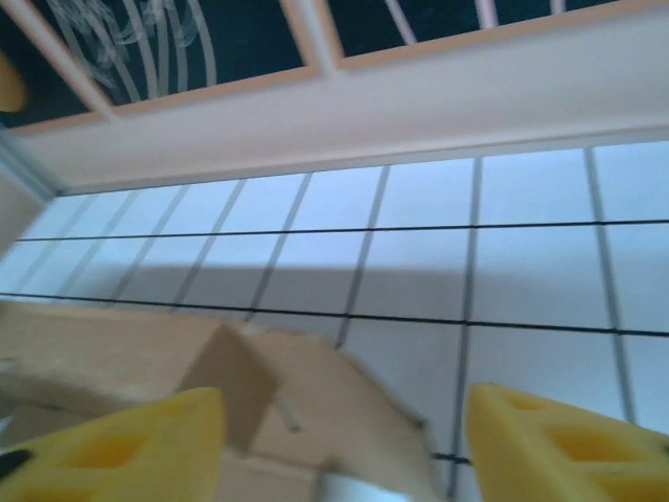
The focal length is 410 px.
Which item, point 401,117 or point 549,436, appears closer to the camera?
point 549,436

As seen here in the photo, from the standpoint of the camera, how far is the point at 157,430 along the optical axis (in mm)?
70

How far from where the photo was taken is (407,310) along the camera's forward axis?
0.34 meters

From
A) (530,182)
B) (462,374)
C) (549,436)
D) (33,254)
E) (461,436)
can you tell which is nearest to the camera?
(549,436)

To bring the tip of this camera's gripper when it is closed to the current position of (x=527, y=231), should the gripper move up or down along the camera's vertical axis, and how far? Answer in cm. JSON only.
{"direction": "up", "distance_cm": 5.5}

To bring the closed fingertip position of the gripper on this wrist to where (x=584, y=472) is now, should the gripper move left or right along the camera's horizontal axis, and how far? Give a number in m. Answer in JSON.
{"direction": "right", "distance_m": 0.033}

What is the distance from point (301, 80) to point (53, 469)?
461 millimetres

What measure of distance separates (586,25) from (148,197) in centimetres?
56.6

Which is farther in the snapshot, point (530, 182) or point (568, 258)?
point (530, 182)

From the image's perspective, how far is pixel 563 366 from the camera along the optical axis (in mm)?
278

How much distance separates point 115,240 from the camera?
0.56m

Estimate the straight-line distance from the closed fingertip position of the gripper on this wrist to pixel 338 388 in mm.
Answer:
101

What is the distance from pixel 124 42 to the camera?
0.48 metres

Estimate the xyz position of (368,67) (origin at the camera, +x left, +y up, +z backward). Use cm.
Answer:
(-3.6, 19.6, -42.8)

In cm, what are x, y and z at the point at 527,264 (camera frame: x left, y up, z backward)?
(-15.8, -0.7, -33.5)

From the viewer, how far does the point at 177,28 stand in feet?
1.48

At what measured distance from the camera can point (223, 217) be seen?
514 mm

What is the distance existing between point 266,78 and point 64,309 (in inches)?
13.46

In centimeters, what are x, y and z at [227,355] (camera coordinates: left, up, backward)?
(4.9, -4.5, -18.8)

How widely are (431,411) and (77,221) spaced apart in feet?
1.98

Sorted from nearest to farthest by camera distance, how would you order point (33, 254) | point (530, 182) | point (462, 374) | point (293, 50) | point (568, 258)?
point (462, 374), point (568, 258), point (530, 182), point (293, 50), point (33, 254)

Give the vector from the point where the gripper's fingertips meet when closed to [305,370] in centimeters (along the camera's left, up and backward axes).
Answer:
(1.5, -1.9, -9.8)

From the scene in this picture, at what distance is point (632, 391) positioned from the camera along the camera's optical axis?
0.838ft

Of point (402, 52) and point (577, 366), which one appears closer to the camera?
point (577, 366)

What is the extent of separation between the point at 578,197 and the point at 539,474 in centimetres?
36.1

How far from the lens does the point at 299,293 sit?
1.298 ft

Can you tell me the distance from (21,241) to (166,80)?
0.38m
